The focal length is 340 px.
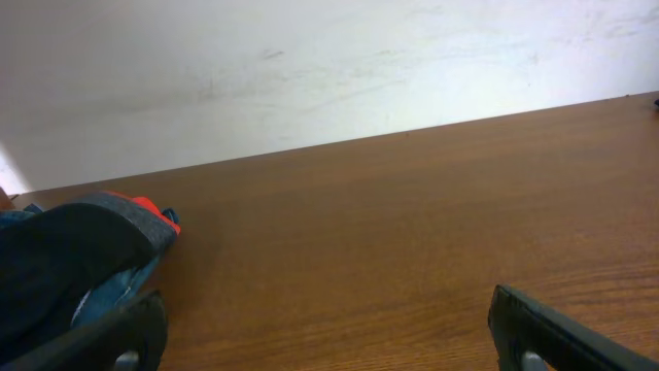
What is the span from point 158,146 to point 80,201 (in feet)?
1.034

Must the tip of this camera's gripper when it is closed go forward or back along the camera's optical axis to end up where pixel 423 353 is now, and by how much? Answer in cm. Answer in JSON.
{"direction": "forward", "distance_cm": 15.8}

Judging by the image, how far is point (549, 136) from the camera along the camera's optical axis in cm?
53.5

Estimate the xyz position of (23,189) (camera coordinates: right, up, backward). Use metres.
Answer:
(-0.581, -0.005, -0.625)

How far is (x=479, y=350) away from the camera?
9.80 inches

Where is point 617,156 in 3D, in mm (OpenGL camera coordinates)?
(395, 42, -456)

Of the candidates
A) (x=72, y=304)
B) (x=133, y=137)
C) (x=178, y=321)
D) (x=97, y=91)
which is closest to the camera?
(x=72, y=304)

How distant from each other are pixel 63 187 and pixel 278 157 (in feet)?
1.371

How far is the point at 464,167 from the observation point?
486mm

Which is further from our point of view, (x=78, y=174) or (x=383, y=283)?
(x=78, y=174)

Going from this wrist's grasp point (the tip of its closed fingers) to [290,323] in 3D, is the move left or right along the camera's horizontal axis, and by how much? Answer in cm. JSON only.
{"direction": "left", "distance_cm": 3.4}

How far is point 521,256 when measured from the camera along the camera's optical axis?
1.067 feet

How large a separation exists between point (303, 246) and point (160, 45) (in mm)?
403

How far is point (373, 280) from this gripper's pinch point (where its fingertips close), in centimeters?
23.9

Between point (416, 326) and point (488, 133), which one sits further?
point (488, 133)

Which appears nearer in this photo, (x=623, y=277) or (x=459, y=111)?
(x=623, y=277)

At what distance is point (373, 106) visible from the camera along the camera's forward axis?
1.978ft

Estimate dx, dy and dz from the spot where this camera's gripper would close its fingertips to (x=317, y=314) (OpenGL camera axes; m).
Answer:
(-0.010, -0.081, -0.203)

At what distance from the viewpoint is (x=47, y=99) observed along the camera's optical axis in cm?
55.1

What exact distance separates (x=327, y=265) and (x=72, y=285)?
8.54 inches

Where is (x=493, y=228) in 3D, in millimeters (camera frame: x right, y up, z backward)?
(179, -46, -365)

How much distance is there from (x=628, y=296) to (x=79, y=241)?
1.493ft

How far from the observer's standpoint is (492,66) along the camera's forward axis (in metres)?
0.584

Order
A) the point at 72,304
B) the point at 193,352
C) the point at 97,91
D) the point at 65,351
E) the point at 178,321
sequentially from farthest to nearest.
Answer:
the point at 97,91, the point at 178,321, the point at 193,352, the point at 72,304, the point at 65,351

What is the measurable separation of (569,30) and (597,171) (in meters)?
0.287

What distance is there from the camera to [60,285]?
0.242 metres

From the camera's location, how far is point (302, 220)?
0.428 meters
